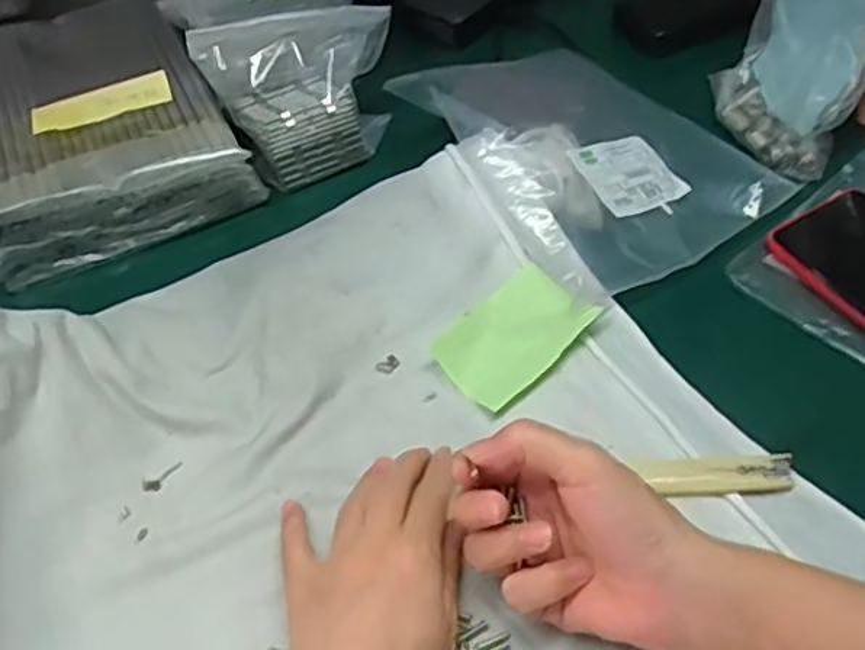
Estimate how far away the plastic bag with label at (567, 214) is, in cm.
57.8
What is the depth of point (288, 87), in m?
0.577
